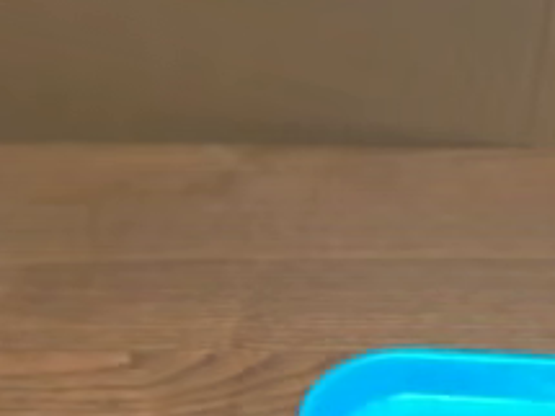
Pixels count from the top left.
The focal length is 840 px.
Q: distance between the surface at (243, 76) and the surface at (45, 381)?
0.295 m
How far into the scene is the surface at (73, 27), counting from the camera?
0.607 m
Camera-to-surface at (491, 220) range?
0.515 m
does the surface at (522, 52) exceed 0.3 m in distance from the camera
yes
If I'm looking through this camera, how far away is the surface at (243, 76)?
0.613 m
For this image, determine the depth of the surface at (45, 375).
0.390 m
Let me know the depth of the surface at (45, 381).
0.386 m
